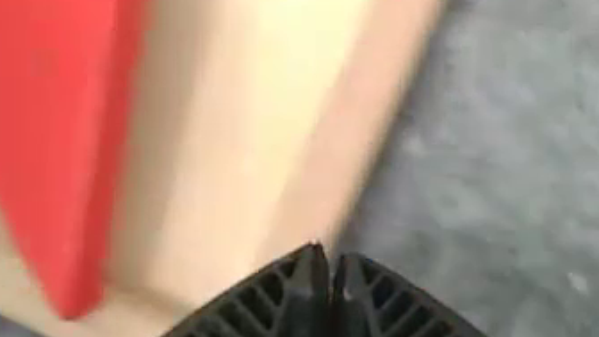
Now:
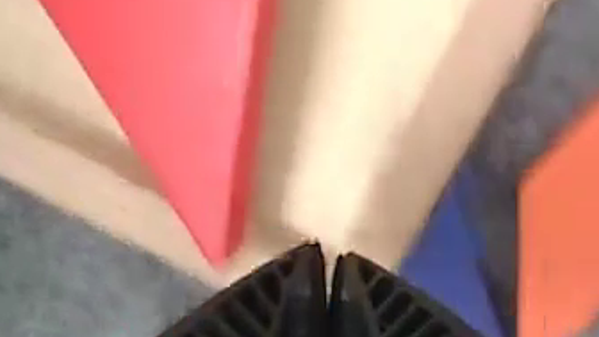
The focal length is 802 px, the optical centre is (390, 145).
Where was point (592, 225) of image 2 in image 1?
out of view
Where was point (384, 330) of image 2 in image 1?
on the gripper
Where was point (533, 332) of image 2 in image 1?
out of view
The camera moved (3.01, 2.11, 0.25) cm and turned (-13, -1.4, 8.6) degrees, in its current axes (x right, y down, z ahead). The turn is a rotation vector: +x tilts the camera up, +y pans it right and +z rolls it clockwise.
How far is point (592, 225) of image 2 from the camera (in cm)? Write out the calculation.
Match in image 1: out of view, so can't triangulate
Estimated depth ≈ 13.6 cm
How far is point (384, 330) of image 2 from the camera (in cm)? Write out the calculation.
Match in image 1: it moves with the camera, so can't triangulate
Estimated depth ≈ 10.7 cm
